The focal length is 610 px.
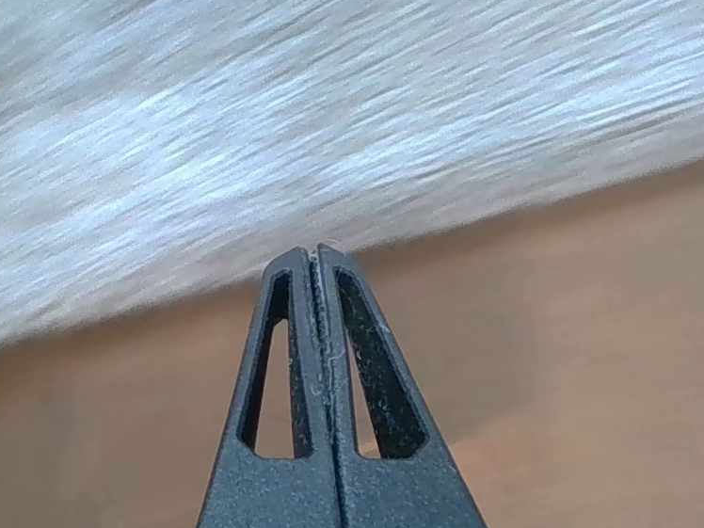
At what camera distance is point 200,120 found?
0.931ft

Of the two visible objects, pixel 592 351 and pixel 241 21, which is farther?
pixel 592 351

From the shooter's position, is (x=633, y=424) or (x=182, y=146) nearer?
(x=182, y=146)

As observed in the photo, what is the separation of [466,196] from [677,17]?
0.118 metres

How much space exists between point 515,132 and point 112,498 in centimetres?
29.6

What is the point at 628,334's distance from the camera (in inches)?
13.30

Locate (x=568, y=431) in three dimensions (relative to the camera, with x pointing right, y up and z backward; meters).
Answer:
(0.117, -0.092, -0.347)

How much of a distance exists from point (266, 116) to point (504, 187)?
0.119 m

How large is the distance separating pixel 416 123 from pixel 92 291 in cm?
18.2

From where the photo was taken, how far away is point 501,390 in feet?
1.111

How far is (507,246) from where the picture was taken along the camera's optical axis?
1.052 ft

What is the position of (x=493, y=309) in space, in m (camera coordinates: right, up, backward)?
(0.072, -0.024, -0.328)

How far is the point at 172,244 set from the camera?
0.971 feet

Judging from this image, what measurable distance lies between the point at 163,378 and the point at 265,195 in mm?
117

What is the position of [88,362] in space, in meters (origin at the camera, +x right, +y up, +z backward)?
(-0.145, -0.054, -0.314)

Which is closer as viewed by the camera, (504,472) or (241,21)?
(241,21)

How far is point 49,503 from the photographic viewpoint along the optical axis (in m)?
0.331

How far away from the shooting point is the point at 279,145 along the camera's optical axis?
291 mm

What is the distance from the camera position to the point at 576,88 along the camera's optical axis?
0.985 ft

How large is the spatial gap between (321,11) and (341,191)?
8.2 centimetres

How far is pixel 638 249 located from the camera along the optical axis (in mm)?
327
